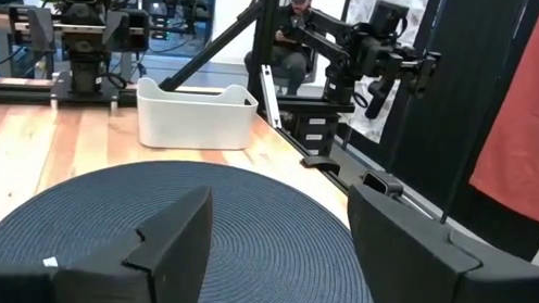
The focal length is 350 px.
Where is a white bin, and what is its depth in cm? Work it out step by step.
Location: (187, 121)
Edges: (138, 111), (253, 121)
Size in pixels = √((253 − 138)² + (121 − 111)²) = 115 px
Real size ≈ 18.3 cm
Depth = focal length × real size ÷ size in pixels = 350 × 18.3 ÷ 115 = 55.7 cm
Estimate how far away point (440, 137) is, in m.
2.183
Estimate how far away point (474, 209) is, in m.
2.000
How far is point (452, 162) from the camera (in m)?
2.102
